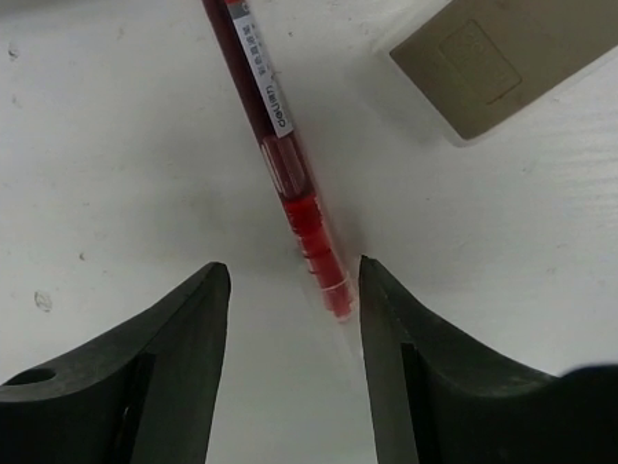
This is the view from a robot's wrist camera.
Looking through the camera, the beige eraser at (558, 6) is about 3.4 in away.
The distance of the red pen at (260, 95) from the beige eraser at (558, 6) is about 2.8 in.
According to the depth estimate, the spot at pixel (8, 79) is 5.8 in from the camera.
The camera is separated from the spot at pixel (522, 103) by 3.9 in.
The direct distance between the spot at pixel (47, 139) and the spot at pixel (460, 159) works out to 4.5 in.
